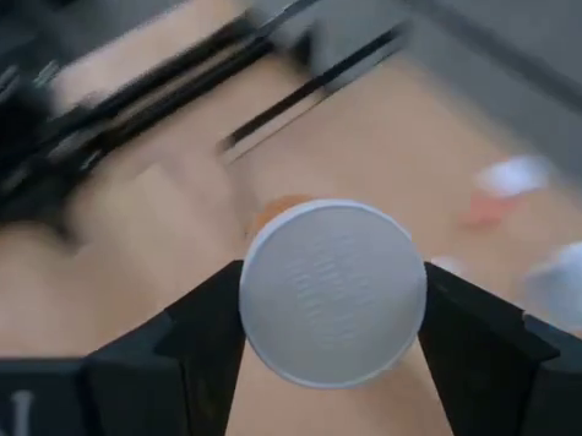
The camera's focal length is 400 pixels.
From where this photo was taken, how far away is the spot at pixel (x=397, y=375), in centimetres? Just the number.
40.3
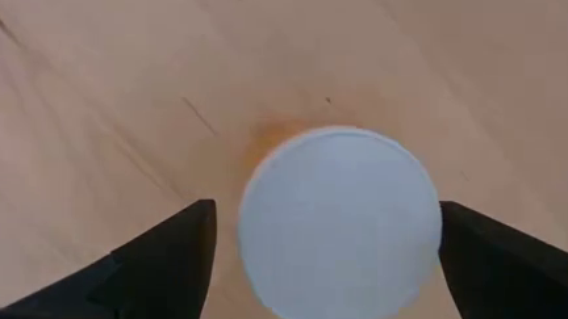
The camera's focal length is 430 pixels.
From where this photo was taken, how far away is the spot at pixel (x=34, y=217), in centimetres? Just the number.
14.7
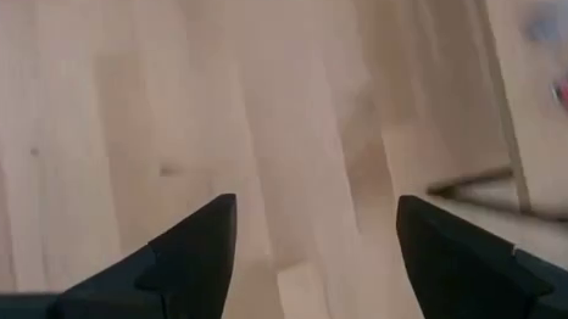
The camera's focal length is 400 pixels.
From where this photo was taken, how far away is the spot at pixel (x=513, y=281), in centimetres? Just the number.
6.3
